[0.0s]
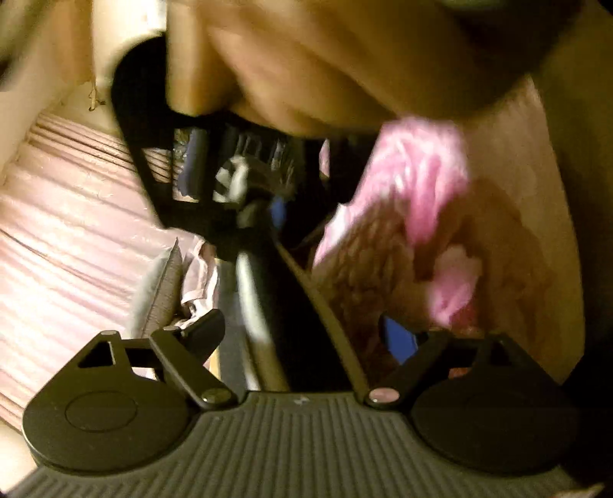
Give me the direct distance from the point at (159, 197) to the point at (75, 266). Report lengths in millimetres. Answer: about 2117 mm
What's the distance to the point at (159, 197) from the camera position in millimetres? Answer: about 119 mm
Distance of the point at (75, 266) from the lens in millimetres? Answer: about 1532 mm
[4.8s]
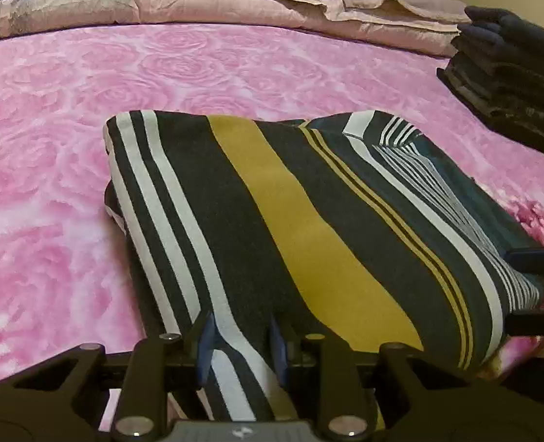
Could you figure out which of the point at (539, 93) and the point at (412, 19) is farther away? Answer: the point at (412, 19)
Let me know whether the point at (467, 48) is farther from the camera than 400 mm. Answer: yes
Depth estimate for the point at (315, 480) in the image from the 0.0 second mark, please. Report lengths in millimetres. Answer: about 37 mm
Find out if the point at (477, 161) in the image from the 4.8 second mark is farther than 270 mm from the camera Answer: yes
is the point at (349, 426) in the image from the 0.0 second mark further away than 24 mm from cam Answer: yes
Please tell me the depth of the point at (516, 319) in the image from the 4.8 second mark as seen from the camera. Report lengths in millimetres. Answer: about 195 mm
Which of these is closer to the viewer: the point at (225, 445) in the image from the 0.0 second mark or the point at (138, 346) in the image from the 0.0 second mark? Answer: the point at (225, 445) in the image from the 0.0 second mark
